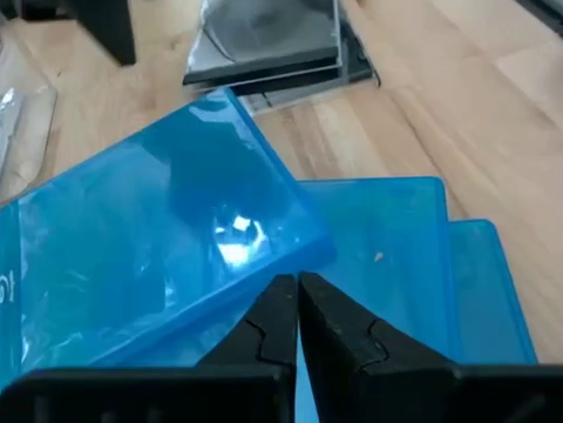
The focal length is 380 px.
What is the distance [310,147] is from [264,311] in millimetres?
185

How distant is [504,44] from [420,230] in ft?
0.559

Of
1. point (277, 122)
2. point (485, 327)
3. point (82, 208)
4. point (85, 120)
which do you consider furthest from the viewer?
point (85, 120)

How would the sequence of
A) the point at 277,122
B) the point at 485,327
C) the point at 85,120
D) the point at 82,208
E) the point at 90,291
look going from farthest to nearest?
1. the point at 85,120
2. the point at 277,122
3. the point at 82,208
4. the point at 90,291
5. the point at 485,327

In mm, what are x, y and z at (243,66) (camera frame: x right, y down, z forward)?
(-30, -111, 290)

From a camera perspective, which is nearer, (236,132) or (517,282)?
(517,282)

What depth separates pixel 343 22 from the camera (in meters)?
0.309

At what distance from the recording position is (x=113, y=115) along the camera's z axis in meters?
0.320

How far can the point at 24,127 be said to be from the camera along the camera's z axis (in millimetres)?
340

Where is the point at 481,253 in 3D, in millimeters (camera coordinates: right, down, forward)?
(89, 19, 176)

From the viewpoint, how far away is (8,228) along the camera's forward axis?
0.729 ft

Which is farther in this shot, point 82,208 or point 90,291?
point 82,208

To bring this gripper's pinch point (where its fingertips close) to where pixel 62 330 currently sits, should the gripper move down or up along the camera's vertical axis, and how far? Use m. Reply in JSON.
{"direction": "down", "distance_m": 0.037}

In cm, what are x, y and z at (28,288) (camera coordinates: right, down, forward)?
(-13.6, 4.1, 19.3)

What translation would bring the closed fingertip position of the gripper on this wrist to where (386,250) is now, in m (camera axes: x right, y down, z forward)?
(0.044, -0.003, 0.066)

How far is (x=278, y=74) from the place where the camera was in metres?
0.285

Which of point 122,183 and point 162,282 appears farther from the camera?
point 122,183

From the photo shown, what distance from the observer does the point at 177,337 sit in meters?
0.174

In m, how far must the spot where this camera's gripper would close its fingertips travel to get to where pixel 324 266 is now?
0.070

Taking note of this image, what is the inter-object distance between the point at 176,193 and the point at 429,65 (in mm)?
192

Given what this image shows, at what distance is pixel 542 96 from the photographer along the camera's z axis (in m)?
0.232

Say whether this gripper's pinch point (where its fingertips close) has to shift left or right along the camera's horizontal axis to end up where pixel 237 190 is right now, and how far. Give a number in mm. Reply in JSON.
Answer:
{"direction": "left", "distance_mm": 26}

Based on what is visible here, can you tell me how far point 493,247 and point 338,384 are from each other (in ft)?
0.452

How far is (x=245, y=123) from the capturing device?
0.733 ft

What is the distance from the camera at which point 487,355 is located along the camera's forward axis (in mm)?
153

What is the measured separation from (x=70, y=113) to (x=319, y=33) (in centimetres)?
23.1

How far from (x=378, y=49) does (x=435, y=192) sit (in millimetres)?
151
